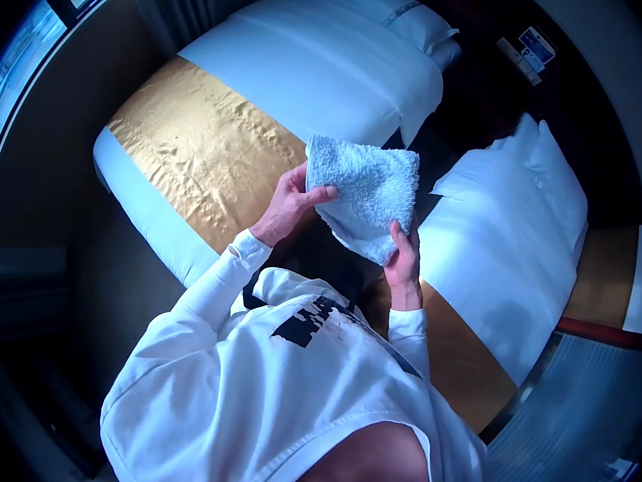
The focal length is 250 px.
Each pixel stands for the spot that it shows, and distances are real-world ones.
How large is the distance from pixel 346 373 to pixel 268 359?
0.070m

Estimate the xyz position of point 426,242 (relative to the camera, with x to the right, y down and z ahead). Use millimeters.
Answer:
(441, 5, 972)

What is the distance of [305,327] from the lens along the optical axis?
0.244 metres

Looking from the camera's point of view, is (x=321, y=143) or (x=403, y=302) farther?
(x=403, y=302)

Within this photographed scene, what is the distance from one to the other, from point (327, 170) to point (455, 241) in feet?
2.720

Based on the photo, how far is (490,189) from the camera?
97.1 centimetres

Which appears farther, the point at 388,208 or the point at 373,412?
the point at 388,208

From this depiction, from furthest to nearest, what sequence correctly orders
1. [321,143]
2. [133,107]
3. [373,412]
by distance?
[133,107], [321,143], [373,412]

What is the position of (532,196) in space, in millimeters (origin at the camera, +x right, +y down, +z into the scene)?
(1157, -248, 969)

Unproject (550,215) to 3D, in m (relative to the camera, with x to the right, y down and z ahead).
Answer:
(1.343, -0.151, 0.973)

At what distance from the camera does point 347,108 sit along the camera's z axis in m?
0.881

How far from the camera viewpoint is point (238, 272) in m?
0.342

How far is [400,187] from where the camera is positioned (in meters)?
0.327

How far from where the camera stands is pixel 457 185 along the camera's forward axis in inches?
40.99

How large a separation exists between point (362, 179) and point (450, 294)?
77.3 centimetres

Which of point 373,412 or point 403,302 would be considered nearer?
point 373,412

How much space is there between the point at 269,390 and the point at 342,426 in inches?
2.27

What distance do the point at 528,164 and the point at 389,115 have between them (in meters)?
0.857

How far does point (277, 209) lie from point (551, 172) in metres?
1.613

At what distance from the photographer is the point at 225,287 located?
13.14 inches

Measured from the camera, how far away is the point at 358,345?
9.76 inches

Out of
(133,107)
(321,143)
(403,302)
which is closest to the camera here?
(321,143)

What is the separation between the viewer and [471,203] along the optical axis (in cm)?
97.6
